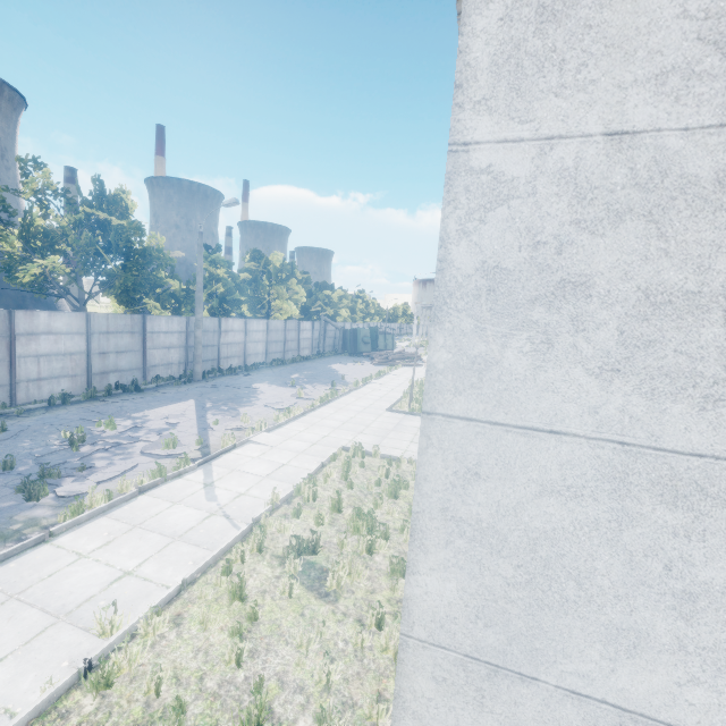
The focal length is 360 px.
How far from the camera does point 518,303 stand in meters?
1.78

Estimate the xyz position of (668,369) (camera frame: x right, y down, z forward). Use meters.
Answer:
(1.36, 0.03, 1.61)

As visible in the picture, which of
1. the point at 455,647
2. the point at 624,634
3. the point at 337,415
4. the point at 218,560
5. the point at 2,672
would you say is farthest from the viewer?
the point at 337,415

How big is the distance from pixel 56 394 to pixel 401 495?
15.3 meters

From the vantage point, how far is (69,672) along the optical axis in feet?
13.7

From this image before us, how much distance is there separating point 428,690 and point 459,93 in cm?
324

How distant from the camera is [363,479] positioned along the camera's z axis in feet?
33.2

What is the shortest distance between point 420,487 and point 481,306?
3.38 feet

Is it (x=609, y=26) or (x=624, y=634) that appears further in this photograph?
(x=624, y=634)

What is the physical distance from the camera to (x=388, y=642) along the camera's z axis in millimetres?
4824

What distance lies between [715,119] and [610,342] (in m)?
0.97

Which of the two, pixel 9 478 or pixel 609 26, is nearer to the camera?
pixel 609 26

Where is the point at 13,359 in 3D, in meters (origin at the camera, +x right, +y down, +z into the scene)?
(-13.33, -0.15, 13.83)

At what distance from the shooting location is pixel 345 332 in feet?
139

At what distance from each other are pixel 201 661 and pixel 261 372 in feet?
73.8

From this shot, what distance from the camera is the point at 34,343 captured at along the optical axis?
1455 cm

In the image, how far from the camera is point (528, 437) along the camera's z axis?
1.82 metres

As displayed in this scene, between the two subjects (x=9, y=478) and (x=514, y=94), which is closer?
(x=514, y=94)

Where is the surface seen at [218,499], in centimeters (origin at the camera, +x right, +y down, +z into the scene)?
(-336, 318, 845)

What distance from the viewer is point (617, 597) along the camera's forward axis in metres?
1.76

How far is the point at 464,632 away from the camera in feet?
6.60

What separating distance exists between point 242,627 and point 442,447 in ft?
15.8

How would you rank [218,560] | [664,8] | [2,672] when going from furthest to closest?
[218,560]
[2,672]
[664,8]
